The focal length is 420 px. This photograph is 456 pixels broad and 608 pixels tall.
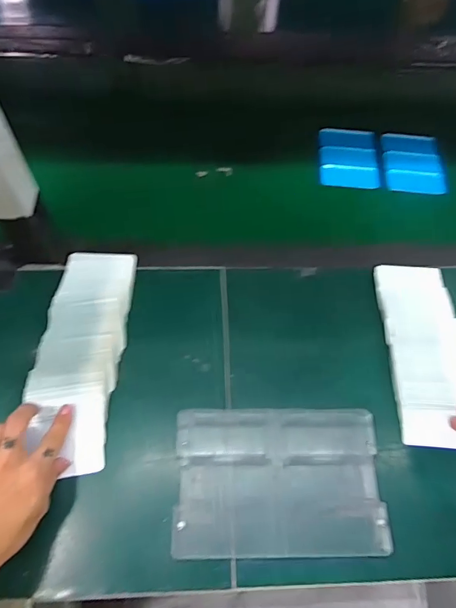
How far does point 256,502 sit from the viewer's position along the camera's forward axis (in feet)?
1.336

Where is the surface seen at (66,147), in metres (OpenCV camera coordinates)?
(-0.294, -0.285, 0.756)

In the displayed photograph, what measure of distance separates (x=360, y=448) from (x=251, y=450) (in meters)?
0.111

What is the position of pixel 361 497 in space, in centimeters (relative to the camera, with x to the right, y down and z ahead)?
(13.2, 19.2, 41.1)

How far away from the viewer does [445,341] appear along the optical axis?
50.4cm

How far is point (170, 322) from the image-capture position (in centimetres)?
50.0

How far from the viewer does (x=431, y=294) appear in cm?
54.3

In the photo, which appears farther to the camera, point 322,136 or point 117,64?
point 117,64

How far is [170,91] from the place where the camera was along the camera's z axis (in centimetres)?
79.6

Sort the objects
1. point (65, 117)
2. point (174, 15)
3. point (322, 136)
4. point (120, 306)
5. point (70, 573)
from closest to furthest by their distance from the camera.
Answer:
1. point (70, 573)
2. point (120, 306)
3. point (322, 136)
4. point (65, 117)
5. point (174, 15)

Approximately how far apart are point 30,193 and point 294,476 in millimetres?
401

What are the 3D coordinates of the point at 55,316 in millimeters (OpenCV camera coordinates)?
(-197, 15, 475)

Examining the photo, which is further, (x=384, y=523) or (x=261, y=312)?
(x=261, y=312)

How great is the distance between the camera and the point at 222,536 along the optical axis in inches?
15.61

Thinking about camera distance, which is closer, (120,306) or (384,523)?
(384,523)

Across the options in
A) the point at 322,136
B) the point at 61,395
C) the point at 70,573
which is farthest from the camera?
the point at 322,136

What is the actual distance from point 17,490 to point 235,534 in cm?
20.2

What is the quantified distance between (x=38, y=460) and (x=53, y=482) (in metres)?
0.030

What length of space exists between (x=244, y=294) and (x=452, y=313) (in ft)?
0.850

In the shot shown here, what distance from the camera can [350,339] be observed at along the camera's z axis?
0.484 metres

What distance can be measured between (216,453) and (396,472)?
7.70 inches

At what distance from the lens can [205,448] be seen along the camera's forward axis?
0.429 meters

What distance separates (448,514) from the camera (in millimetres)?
434
